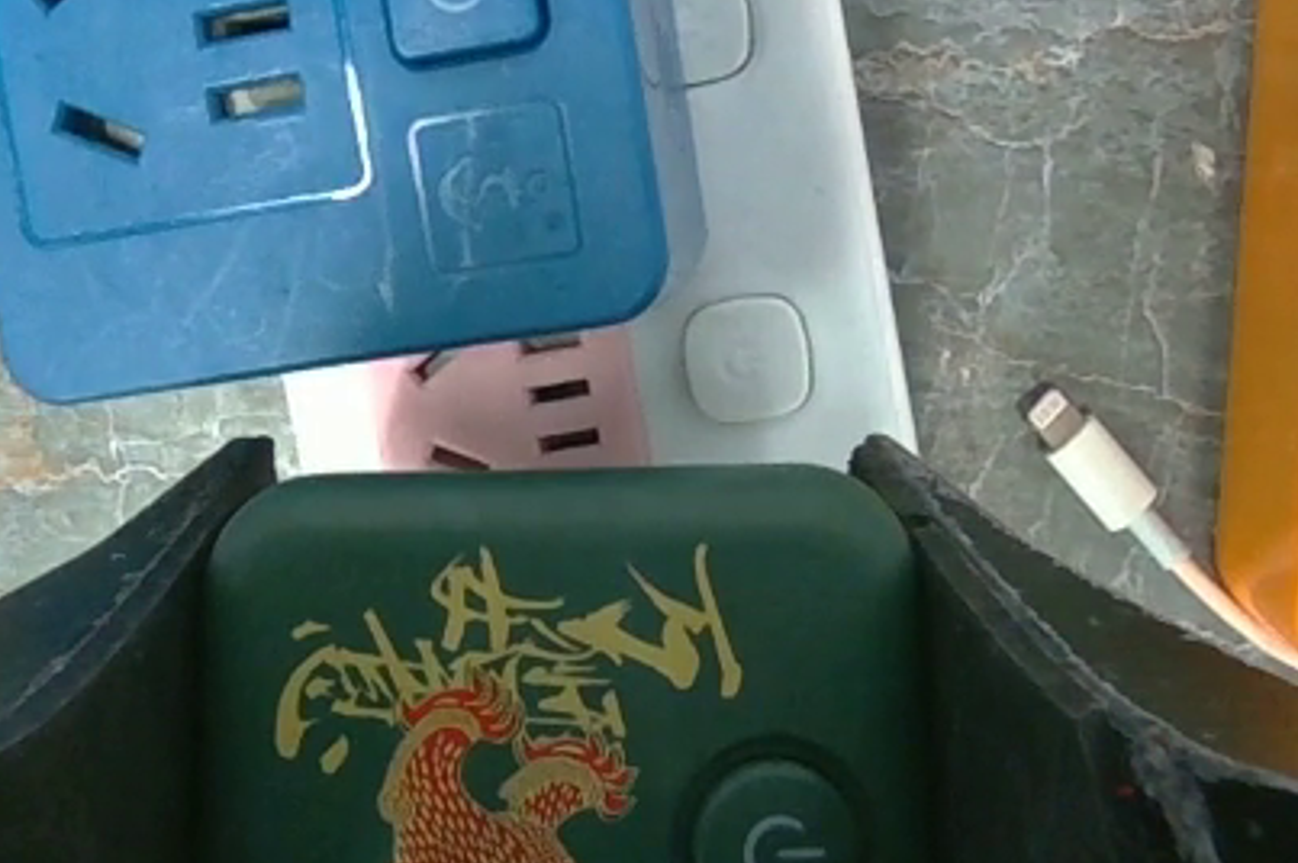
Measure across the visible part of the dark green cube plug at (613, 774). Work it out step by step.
Physical size ≈ 5.5 cm
Edge pixels: (204, 774), (925, 774)
Apparent size = 925 - 204 = 721 px
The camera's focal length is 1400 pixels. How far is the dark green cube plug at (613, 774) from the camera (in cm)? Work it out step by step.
Depth = focal length * physical size / apparent size = 1400 * 5.5 / 721 = 10.7 cm
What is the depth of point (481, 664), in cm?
10.5
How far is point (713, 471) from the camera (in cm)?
11.4
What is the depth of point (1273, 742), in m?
0.070
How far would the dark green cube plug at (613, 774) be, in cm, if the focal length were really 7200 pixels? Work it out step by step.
Depth = focal length * physical size / apparent size = 7200 * 5.5 / 721 = 54.9 cm
